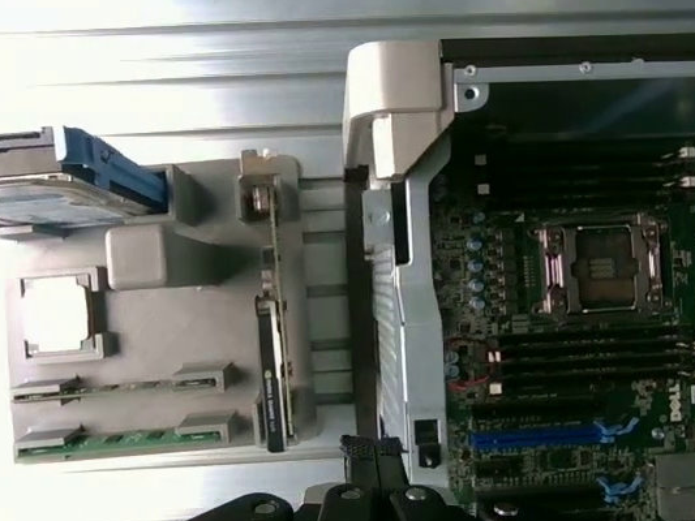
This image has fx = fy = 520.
Prompt: Give the 3D distance separating the surface at (72,31) and the surface at (253,417).
A. 219 millimeters B. 153 millimeters C. 450 millimeters D. 314 millimeters
Response: D. 314 millimeters

Prompt: Give the 3D distance separating the surface at (622,190) and the surface at (329,1).
A. 63 millimeters B. 31 millimeters C. 258 millimeters D. 128 millimeters
Response: C. 258 millimeters

Prompt: Give the 3D distance separating the surface at (535,29) and the surface at (313,153).
A. 490 millimeters B. 194 millimeters C. 309 millimeters D. 779 millimeters
Response: B. 194 millimeters

Prompt: Does the surface at (253,417) appear closer to the camera than the surface at (313,153) in this picture?
A. Yes B. No
Response: A. Yes

Prompt: Give me the depth of the surface at (666,429).
A. 106 millimeters B. 196 millimeters C. 364 millimeters D. 675 millimeters
Response: C. 364 millimeters

Prompt: Give me the depth of the surface at (72,31).
A. 622 millimeters B. 382 millimeters
Response: B. 382 millimeters

Prompt: camera to the surface at (535,29) distance pls
A. 390 millimeters B. 604 millimeters
Response: A. 390 millimeters

Prompt: depth of the surface at (622,190)
A. 365 millimeters B. 548 millimeters C. 821 millimeters
Response: A. 365 millimeters

